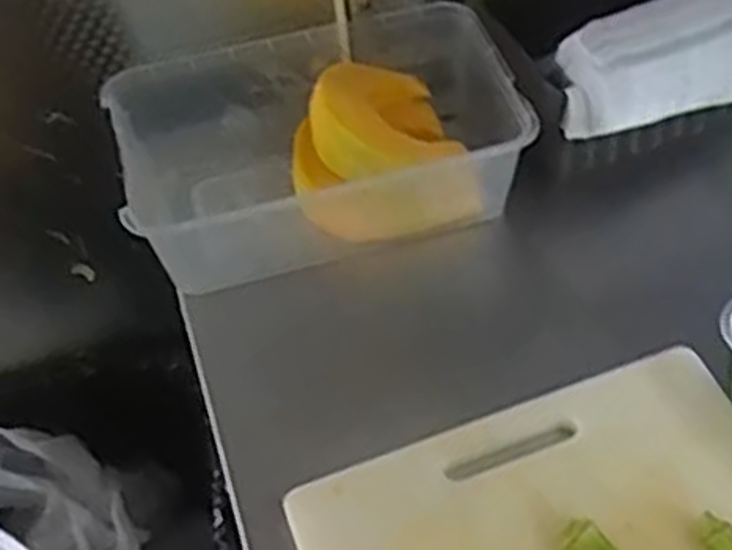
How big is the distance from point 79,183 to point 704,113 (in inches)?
18.12

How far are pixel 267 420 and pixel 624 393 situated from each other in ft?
0.919

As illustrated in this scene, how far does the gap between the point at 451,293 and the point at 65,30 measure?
0.319 metres

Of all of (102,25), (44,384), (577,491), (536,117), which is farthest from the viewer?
(44,384)

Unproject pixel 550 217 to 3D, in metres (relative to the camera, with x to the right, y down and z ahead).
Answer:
(0.128, -0.040, 0.702)

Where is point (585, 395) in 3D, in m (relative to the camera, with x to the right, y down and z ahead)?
(0.122, 0.067, 0.564)

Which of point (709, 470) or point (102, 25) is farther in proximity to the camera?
point (102, 25)

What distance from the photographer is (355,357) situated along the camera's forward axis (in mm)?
729

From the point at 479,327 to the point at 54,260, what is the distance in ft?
1.192

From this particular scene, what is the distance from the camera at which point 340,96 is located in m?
0.658

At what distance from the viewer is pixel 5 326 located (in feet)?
2.988

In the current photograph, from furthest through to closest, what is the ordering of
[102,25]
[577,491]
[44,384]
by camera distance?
1. [44,384]
2. [102,25]
3. [577,491]

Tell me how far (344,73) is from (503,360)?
250 millimetres

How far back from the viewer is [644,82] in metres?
0.615

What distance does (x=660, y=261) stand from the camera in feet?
2.473

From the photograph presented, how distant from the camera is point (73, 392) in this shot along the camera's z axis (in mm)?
939

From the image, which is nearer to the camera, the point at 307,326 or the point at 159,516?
the point at 307,326

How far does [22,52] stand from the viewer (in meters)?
0.710

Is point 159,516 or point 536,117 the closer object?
point 536,117

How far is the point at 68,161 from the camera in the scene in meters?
0.761

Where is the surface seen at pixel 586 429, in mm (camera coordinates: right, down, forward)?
(120, 84, 551)

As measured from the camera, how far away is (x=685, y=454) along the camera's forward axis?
1.756 feet

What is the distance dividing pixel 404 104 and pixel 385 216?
105 mm
